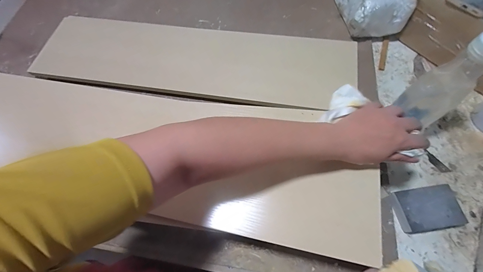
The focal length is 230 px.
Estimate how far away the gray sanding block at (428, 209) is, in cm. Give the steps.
Opposite edges: (395, 215), (458, 204)
Real size ≈ 11.5 cm
Apparent size = √((458 - 395)² + (215 - 204)²) = 64 px
Depth = focal length × real size / apparent size = 230 × 11.5 / 64 = 41.3 cm
